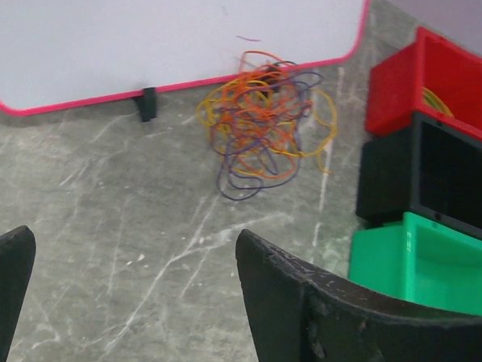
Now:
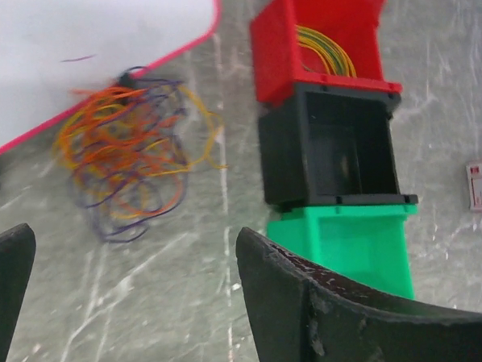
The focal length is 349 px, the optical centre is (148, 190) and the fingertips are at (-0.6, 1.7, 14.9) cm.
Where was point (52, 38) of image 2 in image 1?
[238, 15]
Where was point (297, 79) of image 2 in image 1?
[417, 108]
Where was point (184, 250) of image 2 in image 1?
[279, 227]
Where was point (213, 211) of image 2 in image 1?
[310, 204]
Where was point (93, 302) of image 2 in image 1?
[195, 239]
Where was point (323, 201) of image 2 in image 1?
[423, 212]
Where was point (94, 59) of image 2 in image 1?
[260, 43]
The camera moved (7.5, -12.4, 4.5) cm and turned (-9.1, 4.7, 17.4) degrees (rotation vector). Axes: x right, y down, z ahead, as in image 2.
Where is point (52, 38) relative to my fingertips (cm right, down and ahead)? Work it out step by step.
Match in image 1: (238, 15)
Lens distortion: small
Corrected for the turn = (238, 15) rotated by (9.1, -4.7, -17.4) degrees = (146, -75)
Disparity in y = -75 - 38 = -113 px
Pixels from centre = -75 - 190 = -265 px
Depth = (focal length * move down - pixels from centre * move ahead) / disparity = (349 * (-12.4) - (-265) * 4.5) / (-113) = (-4327.6 - (-1192.5)) / (-113) = -3135.1 / (-113) = 27.7 cm
Right of the camera = (x - centre x) * depth / focal length = (52 - 148) * 27.7 / 349 = -7.6 cm
Down from the camera = (y - centre y) * depth / focal length = (38 - 190) * 27.7 / 349 = -12.1 cm
From the fingertips = (right, down, depth) - fingertips = (-7.6, -12.1, 27.7) - (-0.6, 1.7, 14.9) = (-7.0, -13.8, 12.8) cm
Between the fingers? no
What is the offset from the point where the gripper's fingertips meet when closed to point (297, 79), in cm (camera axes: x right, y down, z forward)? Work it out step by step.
Match in image 1: (417, 108)
Lens distortion: small
Corrected for the turn = (417, 108) rotated by (9.1, -4.7, -17.4) degrees = (346, -21)
Disparity in y = -21 - 79 = -100 px
Pixels from centre = -21 - 190 = -211 px
Depth = (focal length * move down - pixels from centre * move ahead) / disparity = (349 * (-12.4) - (-211) * 4.5) / (-100) = (-4327.6 - (-949.5)) / (-100) = -3378.1 / (-100) = 33.8 cm
Right of the camera ≈ 14.5 cm
Down from the camera ≈ -10.9 cm
From the fingertips = (right, down, depth) - fingertips = (14.5, -10.9, 33.8) - (-0.6, 1.7, 14.9) = (15.1, -12.6, 18.9) cm
Between the fingers? no
